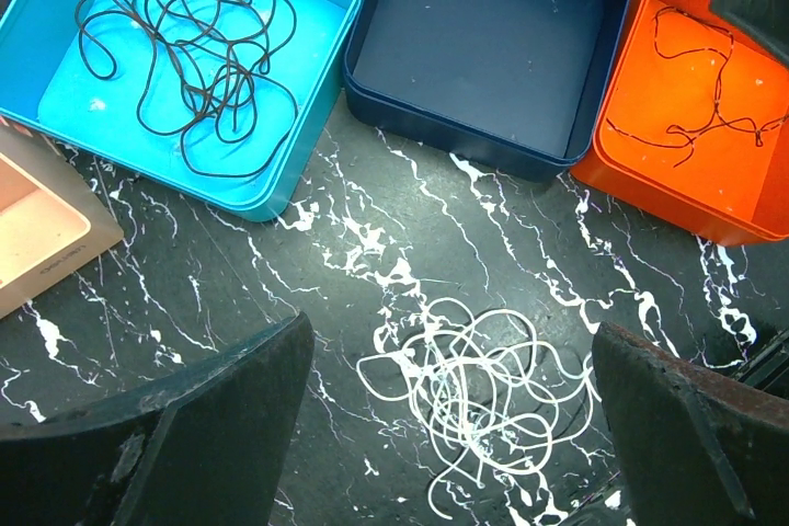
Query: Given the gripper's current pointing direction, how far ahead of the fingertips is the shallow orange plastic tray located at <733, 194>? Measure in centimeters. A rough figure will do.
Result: 24 cm in the pointing direction.
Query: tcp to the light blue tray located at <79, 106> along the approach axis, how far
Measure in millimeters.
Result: Estimated 221 mm.
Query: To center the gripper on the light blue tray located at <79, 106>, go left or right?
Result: That's left.
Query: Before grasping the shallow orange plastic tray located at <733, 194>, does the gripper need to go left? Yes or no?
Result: No
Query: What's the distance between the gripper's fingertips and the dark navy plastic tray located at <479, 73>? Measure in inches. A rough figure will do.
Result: The dark navy plastic tray located at <479, 73> is 12 in away.
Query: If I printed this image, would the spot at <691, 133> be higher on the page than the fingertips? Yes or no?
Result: Yes.
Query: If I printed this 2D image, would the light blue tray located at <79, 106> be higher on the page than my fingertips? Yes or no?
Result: Yes.
